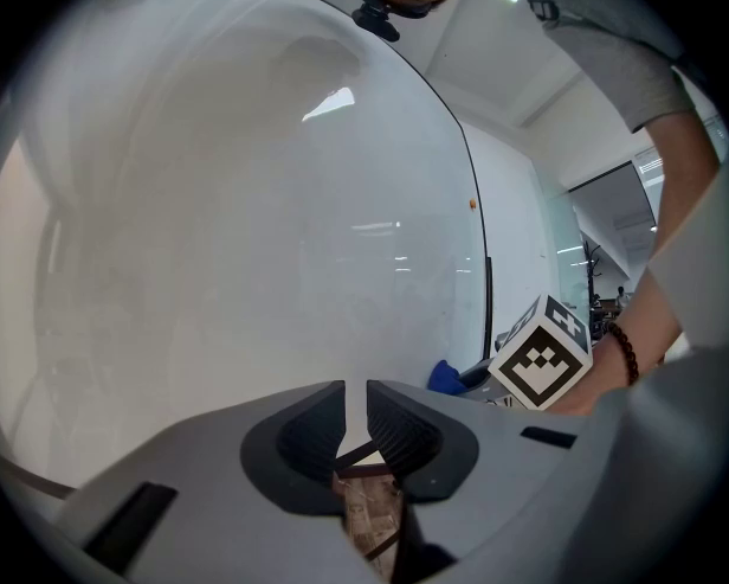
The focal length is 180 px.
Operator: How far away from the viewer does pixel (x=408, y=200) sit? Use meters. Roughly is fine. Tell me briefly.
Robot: Maybe 0.23 meters.
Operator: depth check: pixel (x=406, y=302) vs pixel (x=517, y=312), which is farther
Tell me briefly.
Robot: Pixel (x=517, y=312) is deeper.
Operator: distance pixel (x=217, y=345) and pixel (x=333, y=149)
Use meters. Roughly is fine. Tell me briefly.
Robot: Straight line: 0.20 meters.
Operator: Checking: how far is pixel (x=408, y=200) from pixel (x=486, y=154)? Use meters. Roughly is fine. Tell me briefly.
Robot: My estimate is 1.52 meters.
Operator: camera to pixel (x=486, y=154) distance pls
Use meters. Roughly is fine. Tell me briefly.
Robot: It's roughly 1.02 meters from the lens.
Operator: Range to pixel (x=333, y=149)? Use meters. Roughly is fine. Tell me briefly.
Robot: Roughly 0.15 meters.
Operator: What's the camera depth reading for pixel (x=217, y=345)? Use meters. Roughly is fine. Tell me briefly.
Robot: 0.09 meters or so.
